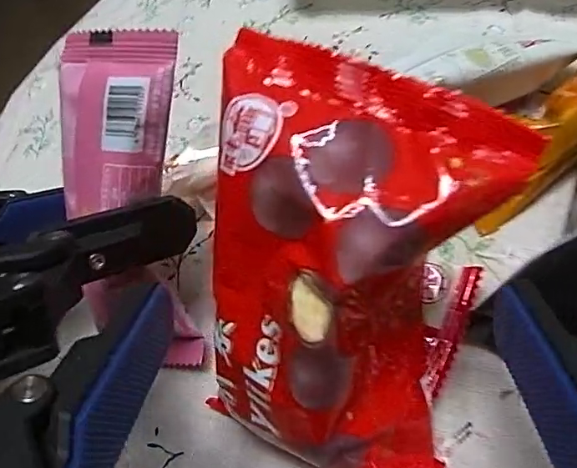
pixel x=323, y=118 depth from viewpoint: 0.104 metres
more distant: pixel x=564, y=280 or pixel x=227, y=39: pixel x=227, y=39
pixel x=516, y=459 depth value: 0.127 metres
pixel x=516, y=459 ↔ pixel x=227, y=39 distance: 0.266 metres
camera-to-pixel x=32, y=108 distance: 0.317 metres
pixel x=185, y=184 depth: 0.199 metres
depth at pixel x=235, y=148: 0.112 metres
